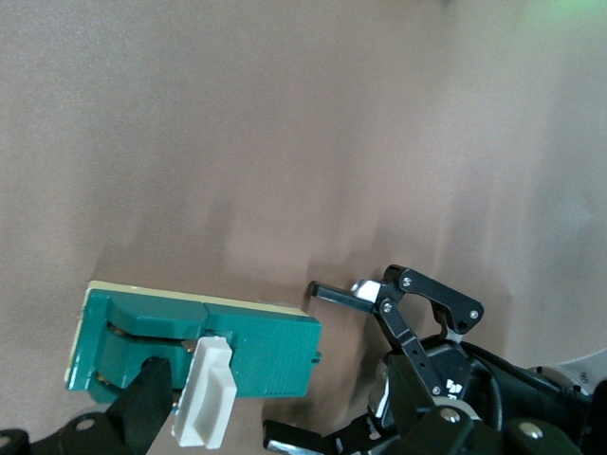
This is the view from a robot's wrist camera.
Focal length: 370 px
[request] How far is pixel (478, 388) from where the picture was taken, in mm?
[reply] Pixel (478, 388) sits about 225 mm away.
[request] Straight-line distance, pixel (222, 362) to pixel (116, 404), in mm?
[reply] approx 47 mm
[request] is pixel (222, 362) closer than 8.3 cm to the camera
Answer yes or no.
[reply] no
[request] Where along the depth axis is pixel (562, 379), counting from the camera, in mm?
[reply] Looks like 210 mm.
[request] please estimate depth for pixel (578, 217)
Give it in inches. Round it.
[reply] 15 in.
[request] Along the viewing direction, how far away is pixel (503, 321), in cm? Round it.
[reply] Roughly 34 cm.
